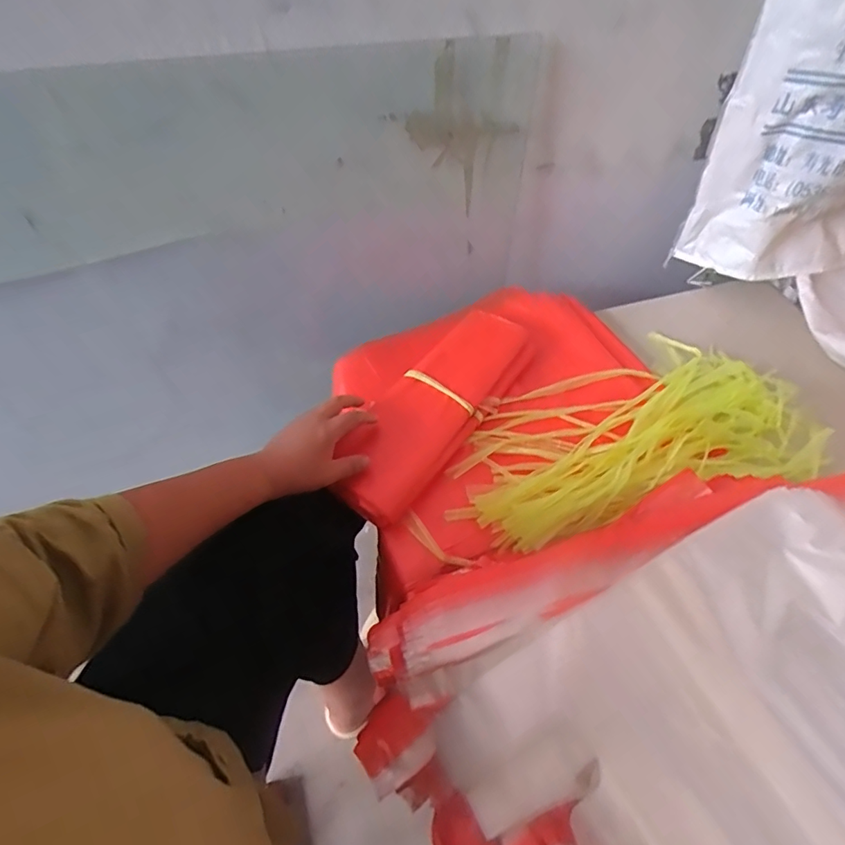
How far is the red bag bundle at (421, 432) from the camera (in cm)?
68.4
